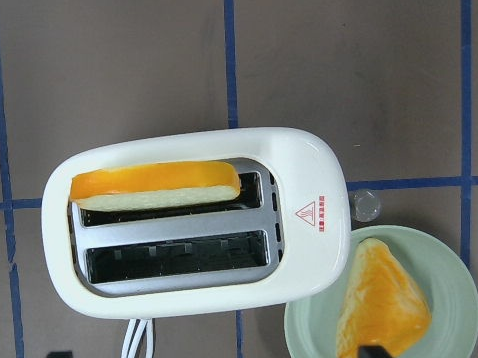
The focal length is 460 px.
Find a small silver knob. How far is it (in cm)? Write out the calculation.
Location: (364, 206)
Edges: (366, 189), (366, 222)
Size in pixels = 222 - 189 = 33 px
True size ≈ 3.6 cm
Distance = focal length · true size / size in pixels = 460 · 3.6 / 33 = 50.2 cm
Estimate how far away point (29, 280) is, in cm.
50.2
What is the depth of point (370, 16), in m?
0.476
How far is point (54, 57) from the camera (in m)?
0.478
